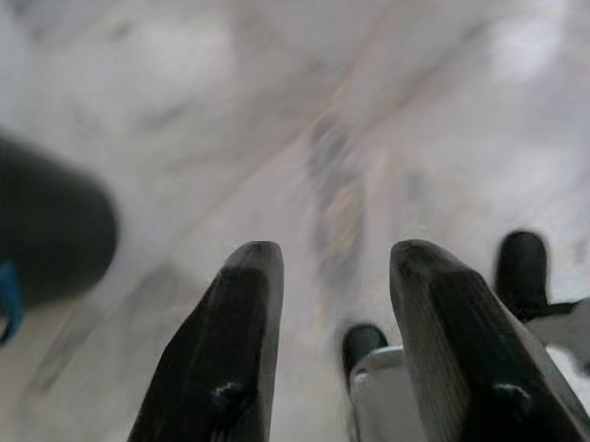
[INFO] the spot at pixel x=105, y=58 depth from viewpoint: 81.8 centimeters
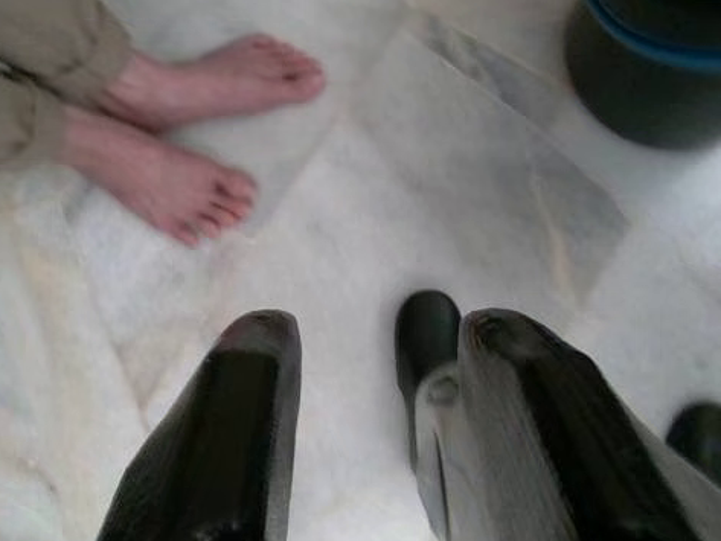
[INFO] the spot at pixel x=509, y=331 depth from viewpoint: 8.6 centimeters
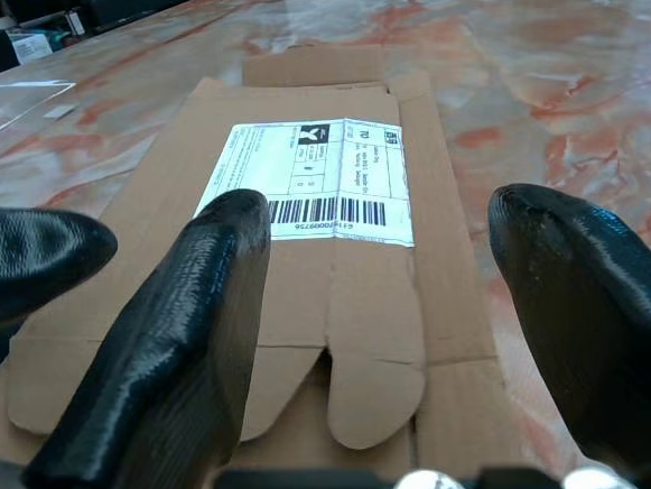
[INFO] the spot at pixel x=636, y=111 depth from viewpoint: 23.9 centimeters
